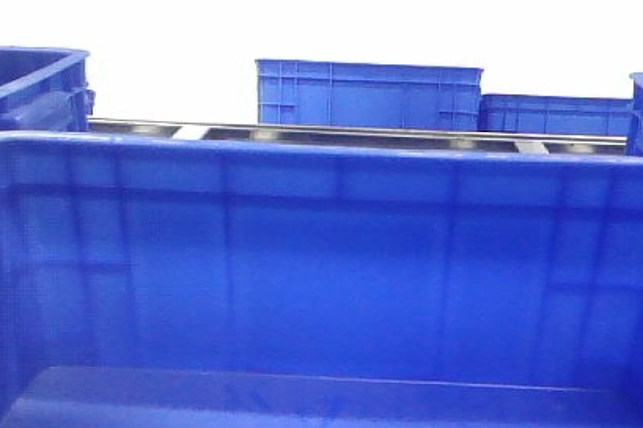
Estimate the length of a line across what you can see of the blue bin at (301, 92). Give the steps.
True size ≈ 42.3 cm
Edges: (258, 91), (478, 99)
Apparent size = √((478 − 258)² + (99 − 91)²) = 220 px
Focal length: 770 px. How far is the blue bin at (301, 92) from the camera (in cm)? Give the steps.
Depth = focal length × true size ÷ apparent size = 770 × 42.3 ÷ 220 = 148.0 cm
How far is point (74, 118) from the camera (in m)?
0.724
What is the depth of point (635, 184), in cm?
46.5
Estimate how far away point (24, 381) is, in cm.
50.2
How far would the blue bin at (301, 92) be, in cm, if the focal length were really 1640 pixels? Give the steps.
Depth = focal length × true size ÷ apparent size = 1640 × 42.3 ÷ 220 = 315.3 cm
